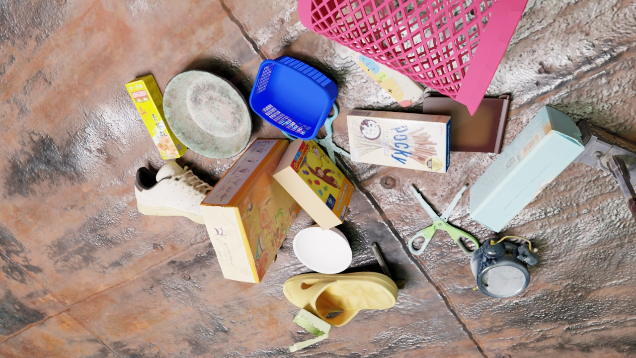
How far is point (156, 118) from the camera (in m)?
0.779
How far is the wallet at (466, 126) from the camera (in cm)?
65.0
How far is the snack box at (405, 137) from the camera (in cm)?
67.2
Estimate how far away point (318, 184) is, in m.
0.707
